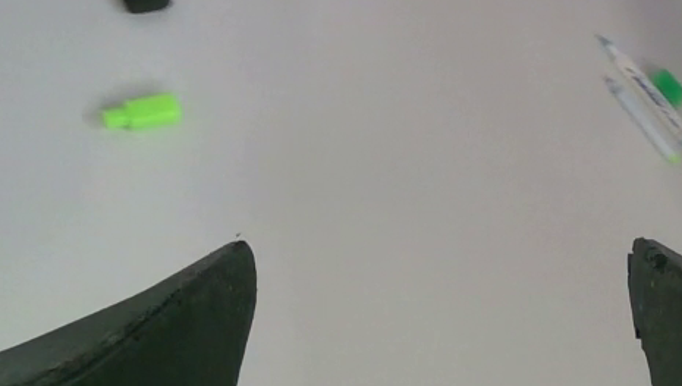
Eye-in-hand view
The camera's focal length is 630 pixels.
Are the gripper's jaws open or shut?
Wide open
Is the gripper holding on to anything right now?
No, there is nothing between its fingers.
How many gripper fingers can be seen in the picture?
Two
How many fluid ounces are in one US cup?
8 fluid ounces
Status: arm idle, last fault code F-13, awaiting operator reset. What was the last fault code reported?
F-13
Distance of the bright green plastic cap seen at (143, 112) from the lens? Measure in inches. A rough figure will do. Digits only.
13
